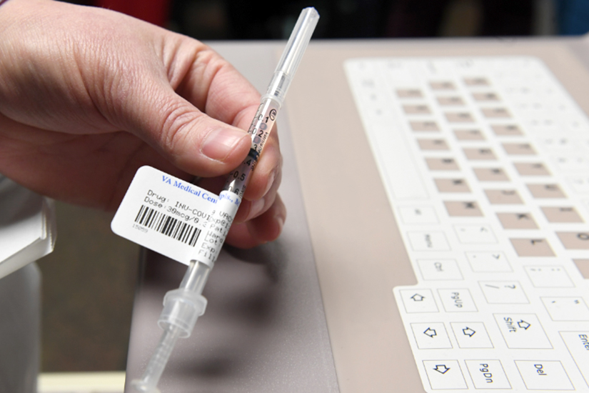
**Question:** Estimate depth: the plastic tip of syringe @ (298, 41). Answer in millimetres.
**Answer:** 248

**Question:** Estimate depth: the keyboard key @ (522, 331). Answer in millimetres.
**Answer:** 224

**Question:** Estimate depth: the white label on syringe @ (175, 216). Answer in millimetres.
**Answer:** 208

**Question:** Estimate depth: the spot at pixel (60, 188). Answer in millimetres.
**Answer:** 304

